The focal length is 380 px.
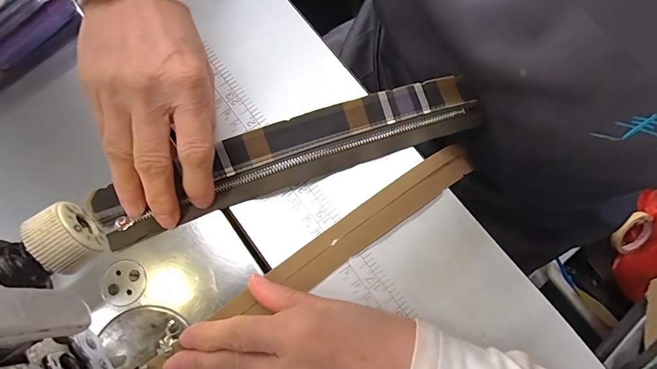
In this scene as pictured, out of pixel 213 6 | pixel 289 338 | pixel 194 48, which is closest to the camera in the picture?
pixel 289 338

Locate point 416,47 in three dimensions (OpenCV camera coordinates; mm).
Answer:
(60, -93, 257)

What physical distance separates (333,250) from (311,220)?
0.077 feet

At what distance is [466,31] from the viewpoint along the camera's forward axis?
0.653ft

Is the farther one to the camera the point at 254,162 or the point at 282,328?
the point at 254,162

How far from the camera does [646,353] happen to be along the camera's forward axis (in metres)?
0.44

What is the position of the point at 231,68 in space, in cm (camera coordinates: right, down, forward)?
(-6.8, -8.1, 26.4)

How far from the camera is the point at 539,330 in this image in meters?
0.22

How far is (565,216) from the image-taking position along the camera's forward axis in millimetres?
369

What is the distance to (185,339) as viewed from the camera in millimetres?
215

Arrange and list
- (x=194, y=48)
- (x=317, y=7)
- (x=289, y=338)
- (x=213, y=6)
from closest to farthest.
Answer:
1. (x=289, y=338)
2. (x=194, y=48)
3. (x=213, y=6)
4. (x=317, y=7)

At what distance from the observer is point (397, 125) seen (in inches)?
9.86

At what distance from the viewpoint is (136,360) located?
21.7 cm

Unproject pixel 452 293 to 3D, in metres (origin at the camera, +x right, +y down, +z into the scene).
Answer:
(0.075, 0.066, 0.229)

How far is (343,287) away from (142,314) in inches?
4.70

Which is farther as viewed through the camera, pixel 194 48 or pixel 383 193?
pixel 383 193

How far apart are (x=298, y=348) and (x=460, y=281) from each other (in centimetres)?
11.2

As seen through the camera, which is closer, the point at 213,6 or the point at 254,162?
the point at 254,162

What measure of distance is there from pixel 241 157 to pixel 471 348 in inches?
6.50

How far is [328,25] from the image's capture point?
115.3 centimetres

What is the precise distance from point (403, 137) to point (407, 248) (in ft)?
0.24

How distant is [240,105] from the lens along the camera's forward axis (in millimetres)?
255

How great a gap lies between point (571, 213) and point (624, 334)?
0.749 ft
